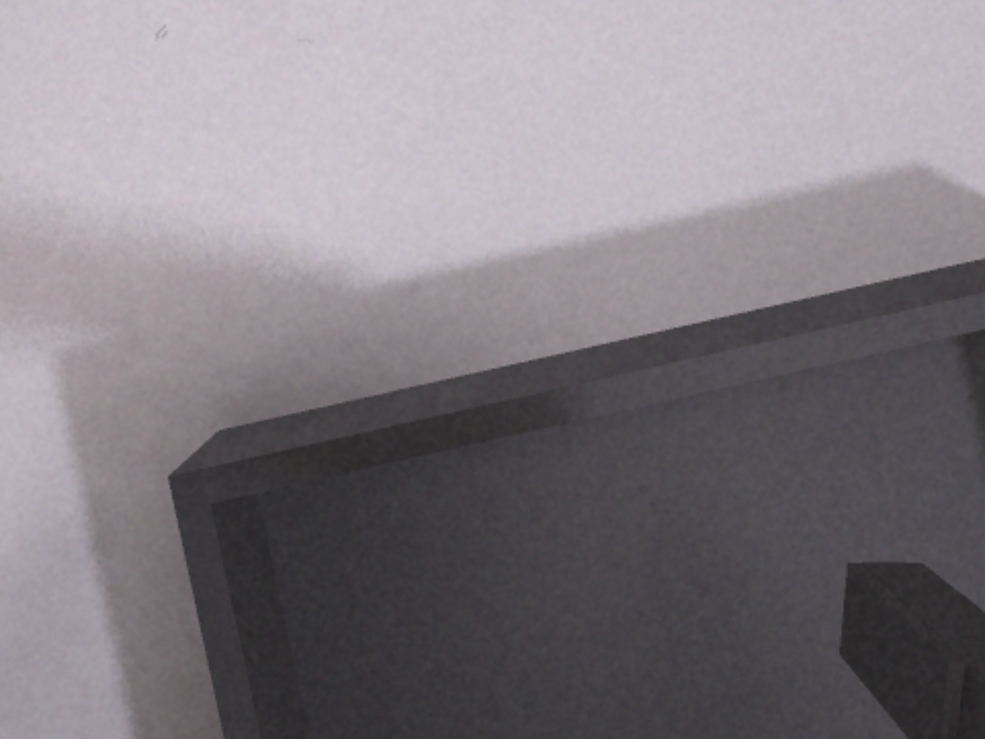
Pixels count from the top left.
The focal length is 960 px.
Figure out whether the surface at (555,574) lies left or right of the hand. Going by the photo, right.
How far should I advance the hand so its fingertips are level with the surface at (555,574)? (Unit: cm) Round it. About 5 cm along the axis.
